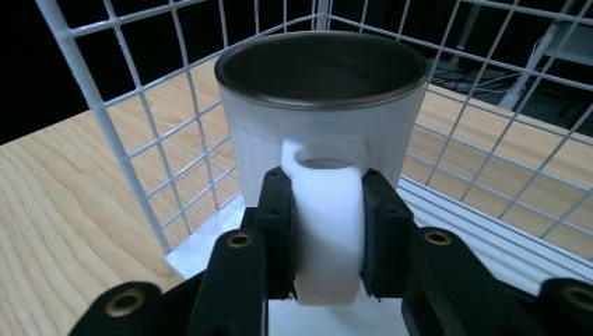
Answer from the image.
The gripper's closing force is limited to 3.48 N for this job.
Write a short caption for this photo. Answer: A black gripper holds a white mug by its handle inside a wire basket.
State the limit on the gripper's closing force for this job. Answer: The closing force is limited to 3.48 N.
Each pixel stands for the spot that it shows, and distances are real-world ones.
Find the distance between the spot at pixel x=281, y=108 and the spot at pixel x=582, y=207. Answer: Looks like 10.6 in.
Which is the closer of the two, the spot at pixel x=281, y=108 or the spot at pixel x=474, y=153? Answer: The closer one is the spot at pixel x=281, y=108.
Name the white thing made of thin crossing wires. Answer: A wire basket or rack
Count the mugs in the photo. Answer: One mug
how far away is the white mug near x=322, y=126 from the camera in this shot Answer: Depth: 3.4 in.
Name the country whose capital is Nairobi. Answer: Kenya
